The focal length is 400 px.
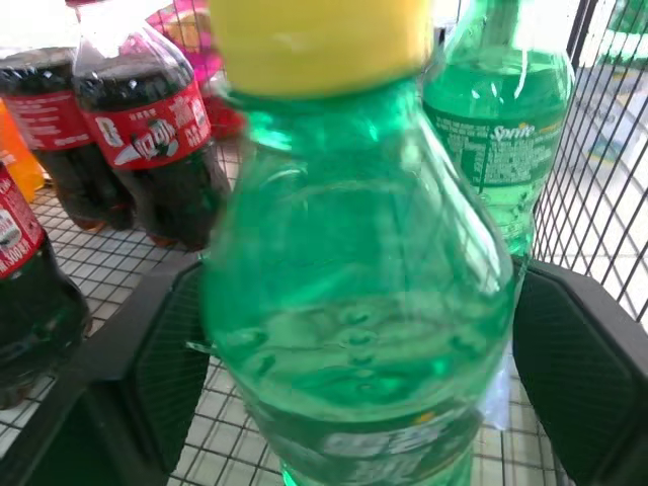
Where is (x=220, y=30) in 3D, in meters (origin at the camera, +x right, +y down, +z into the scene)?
(-0.014, -0.029, 0.055)

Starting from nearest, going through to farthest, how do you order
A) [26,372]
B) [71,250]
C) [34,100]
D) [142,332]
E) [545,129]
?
1. [142,332]
2. [545,129]
3. [26,372]
4. [34,100]
5. [71,250]

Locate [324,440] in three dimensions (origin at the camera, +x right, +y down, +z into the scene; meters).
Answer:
(0.001, 0.035, 0.070)

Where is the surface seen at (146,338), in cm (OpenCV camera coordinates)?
(-2.6, 1.5, 6.0)

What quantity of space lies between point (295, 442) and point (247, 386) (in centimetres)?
1.6

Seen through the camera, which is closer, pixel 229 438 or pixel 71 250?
pixel 229 438

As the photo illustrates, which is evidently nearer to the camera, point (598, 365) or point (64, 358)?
point (598, 365)

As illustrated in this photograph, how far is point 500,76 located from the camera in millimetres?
148

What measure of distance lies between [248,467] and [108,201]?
20.6 centimetres

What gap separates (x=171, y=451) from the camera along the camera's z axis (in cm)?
6.6

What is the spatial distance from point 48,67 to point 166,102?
78mm

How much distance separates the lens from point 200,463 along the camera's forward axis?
170 mm

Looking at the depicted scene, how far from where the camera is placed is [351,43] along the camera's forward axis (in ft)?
0.165

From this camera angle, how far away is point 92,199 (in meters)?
0.275

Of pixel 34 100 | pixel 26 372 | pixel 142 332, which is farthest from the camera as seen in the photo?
pixel 34 100

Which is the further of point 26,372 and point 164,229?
point 164,229

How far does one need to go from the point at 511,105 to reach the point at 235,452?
18.1cm

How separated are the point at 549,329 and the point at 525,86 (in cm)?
10.9

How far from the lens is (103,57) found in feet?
0.666

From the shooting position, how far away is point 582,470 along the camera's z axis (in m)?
0.066

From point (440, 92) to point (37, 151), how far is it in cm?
23.7

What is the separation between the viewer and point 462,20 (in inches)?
6.28

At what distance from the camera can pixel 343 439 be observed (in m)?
0.069
